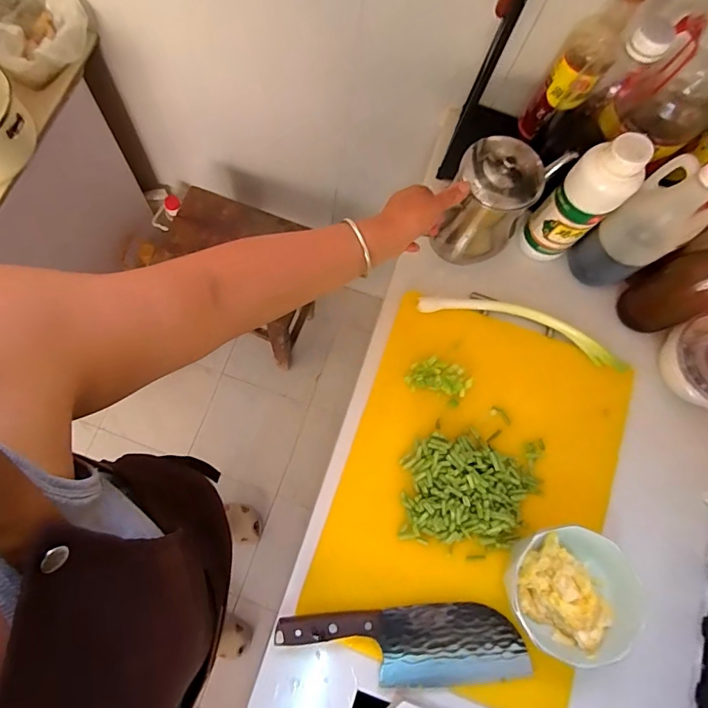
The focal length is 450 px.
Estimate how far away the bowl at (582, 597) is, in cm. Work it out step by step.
Edge pixels: (572, 525), (573, 668)
True span ≈ 16.9 cm
Span in the image = √((573 - 572)² + (668 - 525)²) = 143 px
Depth = focal length × true span / span in the image = 450 × 16.9 / 143 = 53.2 cm
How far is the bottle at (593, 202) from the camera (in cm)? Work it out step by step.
Edge pixels: (523, 252), (647, 138)
True span ≈ 22.2 cm
Span in the image = √((647 - 523)² + (252 - 138)²) = 168 px
Depth = focal length × true span / span in the image = 450 × 22.2 / 168 = 59.5 cm
